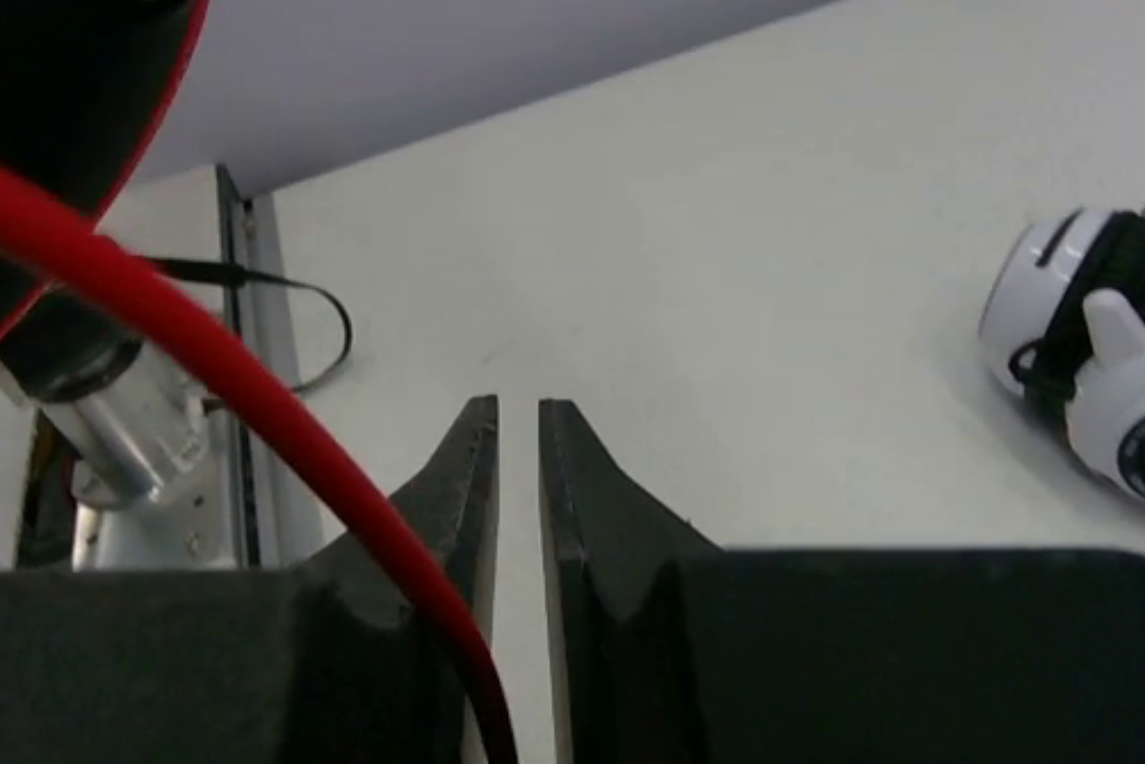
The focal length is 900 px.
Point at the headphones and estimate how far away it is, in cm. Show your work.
Pixel: (1098, 334)
Opposite edges: (1113, 210), (1113, 482)
Apparent size = 482 - 210 = 272 px
True size ≈ 12.0 cm
Depth = focal length × true size / apparent size = 900 × 12.0 / 272 = 39.7 cm
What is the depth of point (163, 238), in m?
0.685
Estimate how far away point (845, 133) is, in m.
0.638
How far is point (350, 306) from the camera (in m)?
0.604
